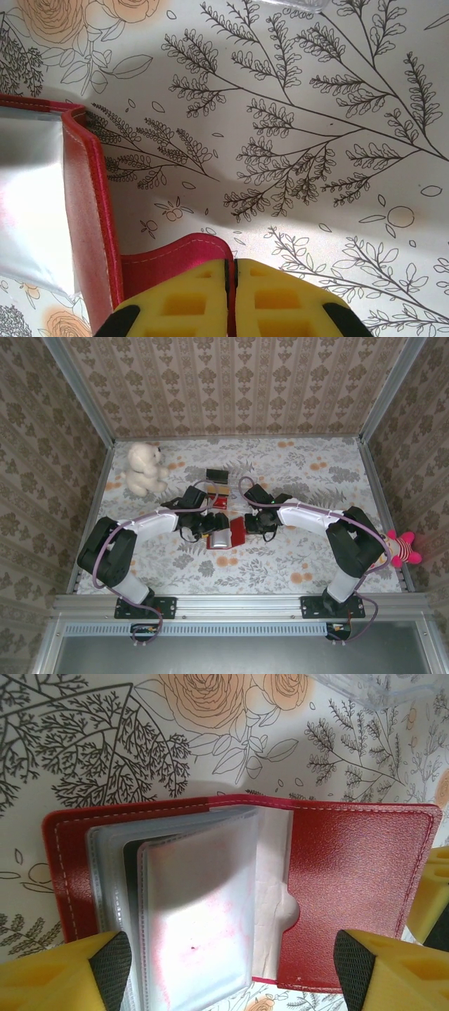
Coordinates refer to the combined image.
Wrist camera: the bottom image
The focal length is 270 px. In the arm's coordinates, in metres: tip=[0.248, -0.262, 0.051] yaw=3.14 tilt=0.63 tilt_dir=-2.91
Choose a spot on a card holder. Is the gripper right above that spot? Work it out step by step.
Card holder: at (357, 877)
Going straight down, the gripper lands at: (204, 918)
Offset right in the image ≈ 0.065 m
Offset up in the image ≈ 0.008 m
Image right, in the arm's axes = (cos(yaw), sin(yaw)) = (cos(3.14), sin(3.14)) = (-1.000, 0.002)
Image up, in the arm's axes = (-sin(yaw), cos(yaw)) = (-0.002, -1.000)
Move = offset right · image right + offset up · image up = 0.065 · (-1.000, 0.002) + 0.008 · (-0.002, -1.000) = (-0.065, -0.008) m
Target = tip + move = (0.248, -0.262) + (-0.065, -0.008) = (0.183, -0.270) m
Length of the move = √((-0.065)² + (-0.008)²) = 0.065 m
Lined up (within 0.02 m)? 0.065 ≥ 0.02, so no
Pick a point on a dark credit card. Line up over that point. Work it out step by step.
Dark credit card: at (130, 880)
Going straight down, the gripper lands at: (204, 918)
Offset right in the image ≈ -0.025 m
Offset up in the image ≈ 0.022 m
Image right, in the arm's axes = (cos(yaw), sin(yaw)) = (cos(3.14), sin(3.14)) = (-1.000, 0.002)
Image up, in the arm's axes = (-sin(yaw), cos(yaw)) = (-0.002, -1.000)
Move = offset right · image right + offset up · image up = -0.025 · (-1.000, 0.002) + 0.022 · (-0.002, -1.000) = (0.025, -0.022) m
Target = tip + move = (0.248, -0.262) + (0.025, -0.022) = (0.273, -0.284) m
Length of the move = √(0.025² + (-0.022)²) = 0.033 m
Already lined up (within 0.02 m)? 0.033 ≥ 0.02, so no
